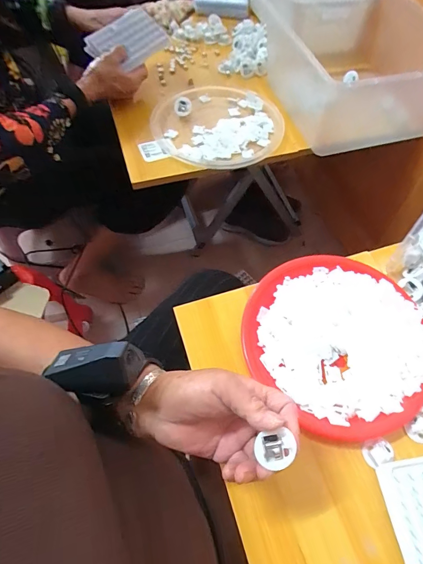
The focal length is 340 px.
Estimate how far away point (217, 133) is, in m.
0.613
